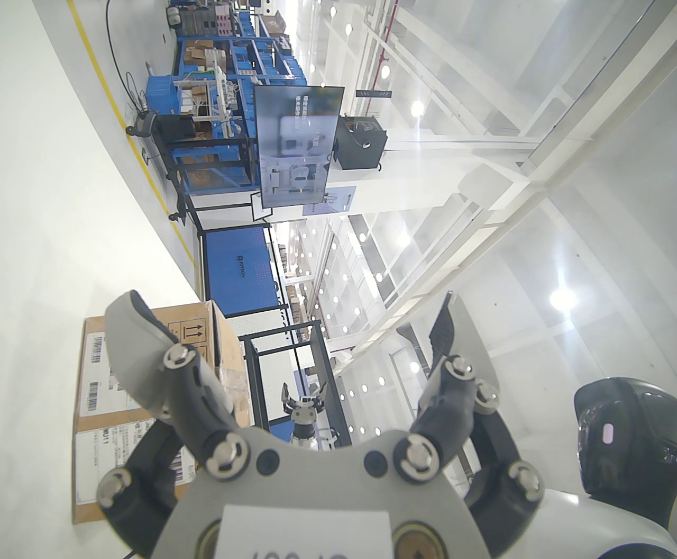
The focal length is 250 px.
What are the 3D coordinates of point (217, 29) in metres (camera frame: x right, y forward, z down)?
(-1.838, 4.064, -4.405)

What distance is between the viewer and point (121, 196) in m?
0.455

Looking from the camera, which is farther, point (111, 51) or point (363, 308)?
point (363, 308)

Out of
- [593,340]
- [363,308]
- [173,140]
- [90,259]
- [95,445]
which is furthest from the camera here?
[363,308]

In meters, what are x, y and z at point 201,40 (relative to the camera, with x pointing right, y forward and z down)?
(-2.097, 4.045, -4.181)

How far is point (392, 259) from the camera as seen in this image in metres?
6.007

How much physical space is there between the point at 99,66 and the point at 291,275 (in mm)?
4752

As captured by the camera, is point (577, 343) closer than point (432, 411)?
No

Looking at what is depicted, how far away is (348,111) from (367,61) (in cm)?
113.4

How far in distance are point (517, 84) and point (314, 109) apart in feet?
12.598

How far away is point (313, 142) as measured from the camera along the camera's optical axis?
2.615 meters

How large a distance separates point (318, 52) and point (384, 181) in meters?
3.449

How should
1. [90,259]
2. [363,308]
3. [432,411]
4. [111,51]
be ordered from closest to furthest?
[432,411] → [90,259] → [111,51] → [363,308]

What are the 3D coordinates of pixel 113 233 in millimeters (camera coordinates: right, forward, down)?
(-354, 414, -86)

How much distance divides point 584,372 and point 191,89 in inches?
287.28

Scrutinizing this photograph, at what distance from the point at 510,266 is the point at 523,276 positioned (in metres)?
0.328

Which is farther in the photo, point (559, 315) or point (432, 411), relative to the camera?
point (559, 315)

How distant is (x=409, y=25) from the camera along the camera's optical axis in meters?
3.981

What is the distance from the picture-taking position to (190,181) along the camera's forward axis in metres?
3.236

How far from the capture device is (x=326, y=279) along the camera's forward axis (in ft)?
21.216

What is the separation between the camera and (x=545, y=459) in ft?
13.568

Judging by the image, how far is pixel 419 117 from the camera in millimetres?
4359

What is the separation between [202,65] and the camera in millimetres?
3719
